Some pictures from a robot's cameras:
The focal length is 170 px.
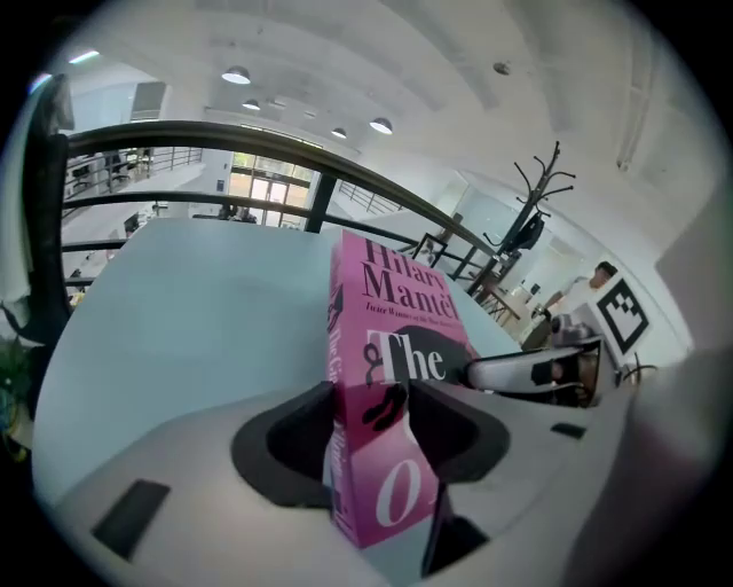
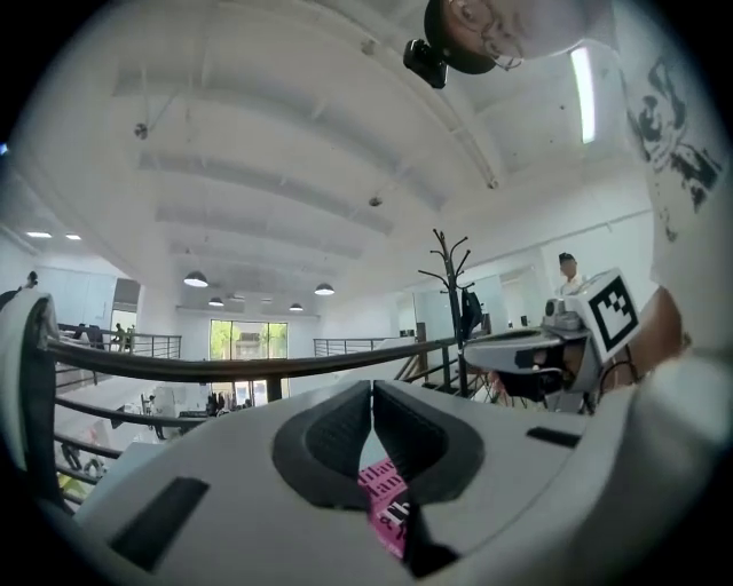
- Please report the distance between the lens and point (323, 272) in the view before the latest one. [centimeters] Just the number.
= 41.6
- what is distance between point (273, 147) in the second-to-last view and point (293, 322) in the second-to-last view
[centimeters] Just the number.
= 55.0
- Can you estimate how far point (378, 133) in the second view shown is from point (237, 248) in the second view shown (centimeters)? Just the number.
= 452.7
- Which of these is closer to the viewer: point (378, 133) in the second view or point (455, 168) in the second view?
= point (378, 133) in the second view
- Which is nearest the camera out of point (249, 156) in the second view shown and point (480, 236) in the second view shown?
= point (249, 156) in the second view shown
